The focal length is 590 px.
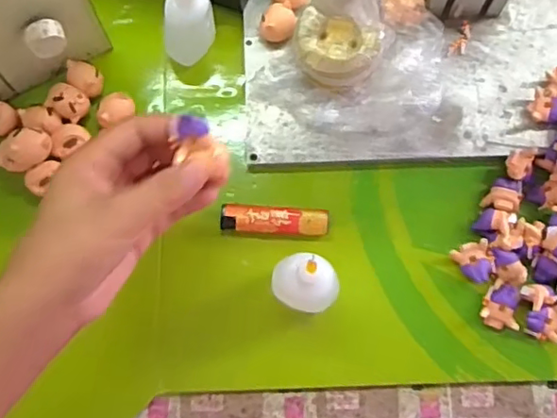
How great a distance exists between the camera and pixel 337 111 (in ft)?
1.485

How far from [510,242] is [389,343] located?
0.371 ft

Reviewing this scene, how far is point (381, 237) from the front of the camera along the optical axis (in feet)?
1.476

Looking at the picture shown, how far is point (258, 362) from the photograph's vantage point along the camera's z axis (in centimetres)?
43.0

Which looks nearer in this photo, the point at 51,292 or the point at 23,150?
the point at 51,292

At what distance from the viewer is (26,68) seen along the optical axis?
1.470ft

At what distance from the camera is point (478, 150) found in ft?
1.501

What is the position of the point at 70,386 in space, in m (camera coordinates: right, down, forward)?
(-0.146, 0.124, 0.414)

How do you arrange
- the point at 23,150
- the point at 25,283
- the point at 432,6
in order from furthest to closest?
the point at 432,6 → the point at 23,150 → the point at 25,283

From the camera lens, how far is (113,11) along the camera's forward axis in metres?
0.495

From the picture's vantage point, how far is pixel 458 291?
43.7 cm

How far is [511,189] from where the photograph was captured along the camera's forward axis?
0.445m

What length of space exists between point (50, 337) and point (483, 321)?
29.1 centimetres

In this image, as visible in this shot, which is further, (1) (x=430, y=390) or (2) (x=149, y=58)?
(2) (x=149, y=58)

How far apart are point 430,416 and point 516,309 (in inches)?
3.86

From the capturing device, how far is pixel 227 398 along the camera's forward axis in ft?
1.383

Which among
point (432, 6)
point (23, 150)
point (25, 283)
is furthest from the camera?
point (432, 6)

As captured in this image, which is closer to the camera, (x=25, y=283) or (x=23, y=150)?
(x=25, y=283)

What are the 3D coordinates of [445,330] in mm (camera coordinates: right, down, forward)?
(120, 88, 427)

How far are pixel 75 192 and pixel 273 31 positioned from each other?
8.62 inches

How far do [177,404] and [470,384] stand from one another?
0.210 m

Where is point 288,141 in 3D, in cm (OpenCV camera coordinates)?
(0.8, -5.2, 45.8)

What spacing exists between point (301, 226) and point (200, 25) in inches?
6.67
